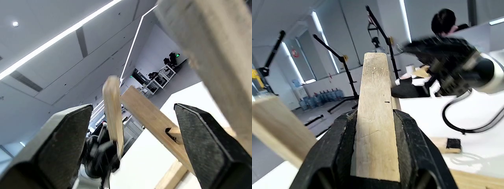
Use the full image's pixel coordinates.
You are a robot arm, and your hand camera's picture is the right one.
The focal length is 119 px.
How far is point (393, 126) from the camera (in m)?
0.088
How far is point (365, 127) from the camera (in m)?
0.086
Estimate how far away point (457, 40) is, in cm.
15.3
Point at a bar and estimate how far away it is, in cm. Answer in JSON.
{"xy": [376, 90], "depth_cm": 11.1}
